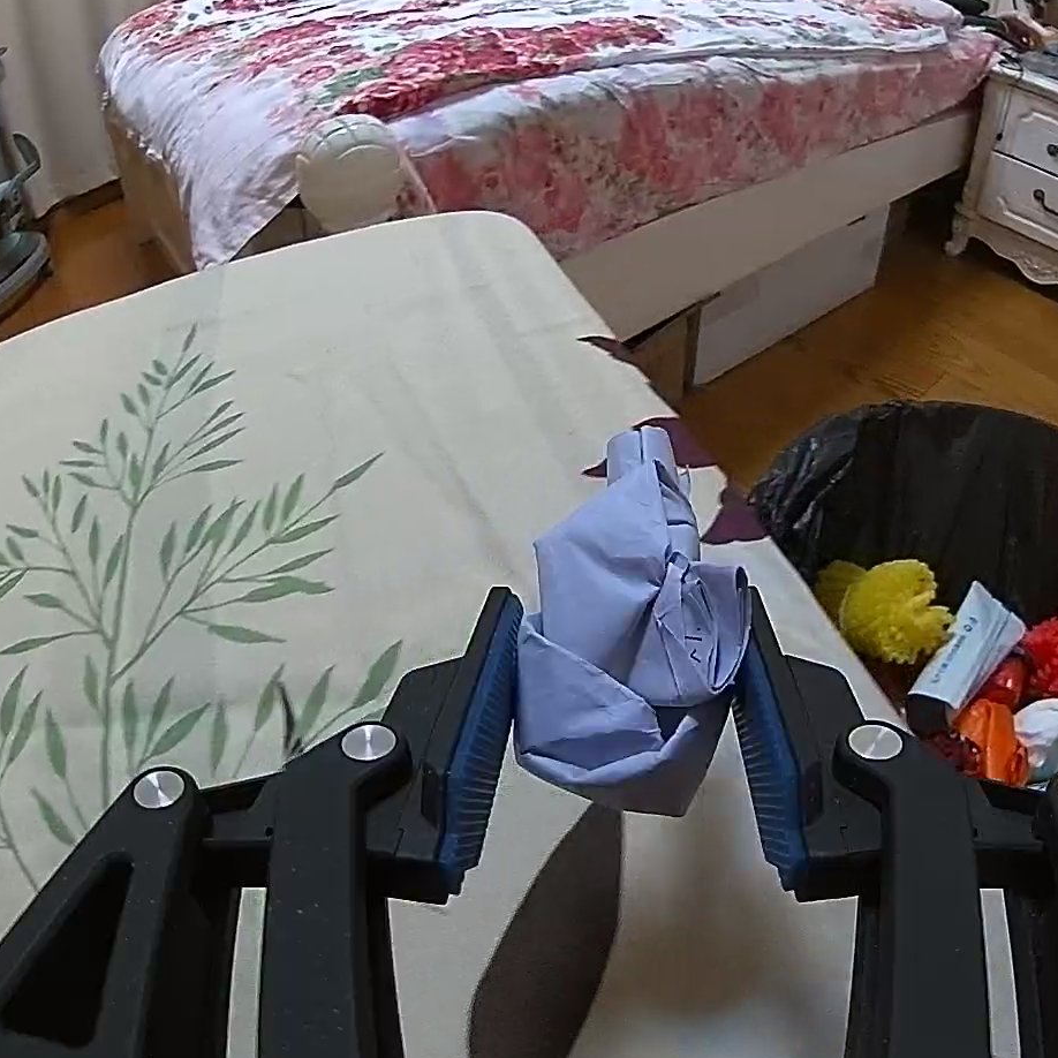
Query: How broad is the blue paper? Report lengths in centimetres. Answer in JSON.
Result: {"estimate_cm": 3.2}
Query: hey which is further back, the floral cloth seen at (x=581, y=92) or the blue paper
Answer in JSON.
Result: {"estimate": "floral cloth"}
